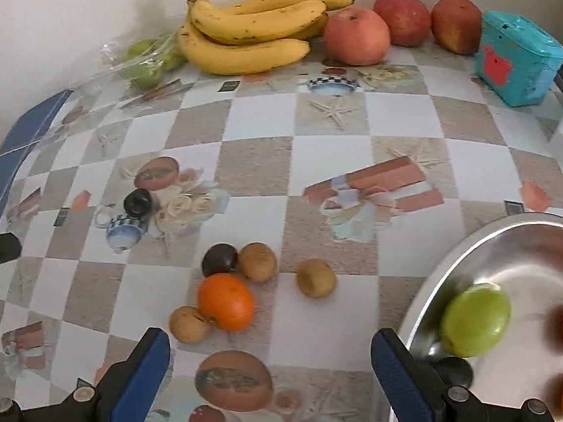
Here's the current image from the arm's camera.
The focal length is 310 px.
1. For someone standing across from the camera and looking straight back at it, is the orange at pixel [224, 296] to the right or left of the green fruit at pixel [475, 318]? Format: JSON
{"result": "right"}
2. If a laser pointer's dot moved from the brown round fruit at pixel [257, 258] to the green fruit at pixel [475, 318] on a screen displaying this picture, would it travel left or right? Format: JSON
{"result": "right"}
